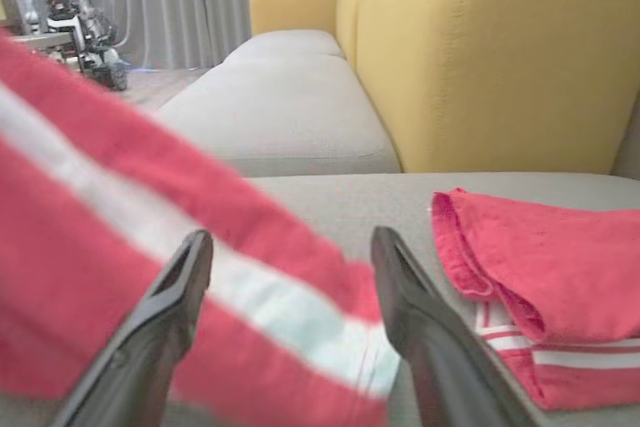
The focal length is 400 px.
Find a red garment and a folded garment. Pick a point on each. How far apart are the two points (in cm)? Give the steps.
Red garment: pixel (35, 206), depth ≈ 17.7 cm
Folded garment: pixel (605, 286), depth ≈ 23.8 cm
Difference in the image plane ≈ 31.3 cm
Depth difference = 23.8 - 17.7 = 6.1 cm
Straight-line distance = √(difference in the image plane² + depth difference²) = √(31.3² + 6.1²) = 31.9 cm
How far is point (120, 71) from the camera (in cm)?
311.4
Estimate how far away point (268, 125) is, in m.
0.768
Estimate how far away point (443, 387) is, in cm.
6.5
